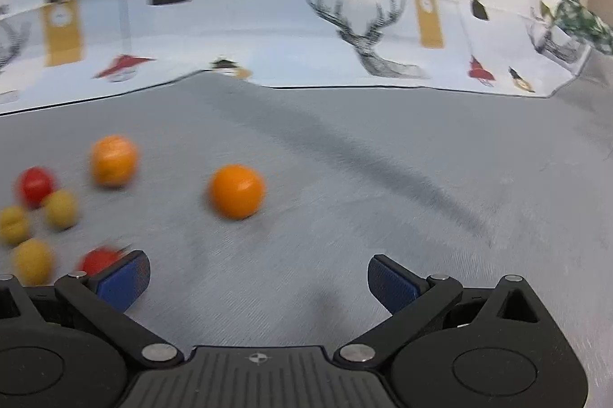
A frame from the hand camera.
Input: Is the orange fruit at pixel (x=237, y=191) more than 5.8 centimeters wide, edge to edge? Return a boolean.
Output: False
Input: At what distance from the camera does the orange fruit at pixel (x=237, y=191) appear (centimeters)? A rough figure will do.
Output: 21
